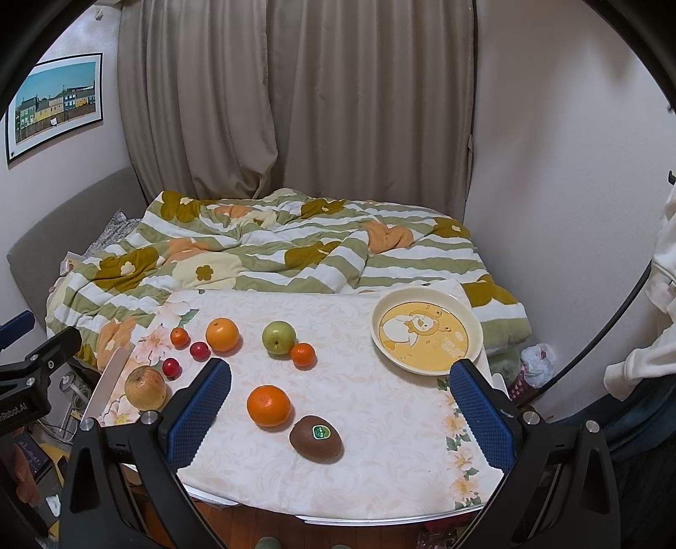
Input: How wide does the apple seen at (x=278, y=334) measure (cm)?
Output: I'd put it at 5.4 cm.
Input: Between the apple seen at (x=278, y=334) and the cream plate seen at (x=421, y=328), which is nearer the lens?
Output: The apple, by the look of it.
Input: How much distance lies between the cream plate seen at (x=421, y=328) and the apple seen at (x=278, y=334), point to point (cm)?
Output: 24.6 cm
